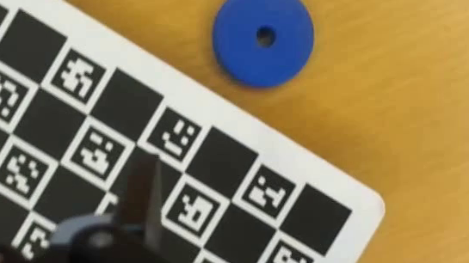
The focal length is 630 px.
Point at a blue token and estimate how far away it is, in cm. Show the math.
Pixel: (262, 22)
Opposite edges: (212, 36), (313, 36)
Size in the image = 313 − 212 = 101 px
Real size ≈ 3.7 cm
Depth = focal length × real size ÷ size in the image = 630 × 3.7 ÷ 101 = 23.1 cm
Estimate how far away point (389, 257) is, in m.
0.255
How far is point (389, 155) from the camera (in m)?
0.250
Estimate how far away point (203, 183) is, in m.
0.230
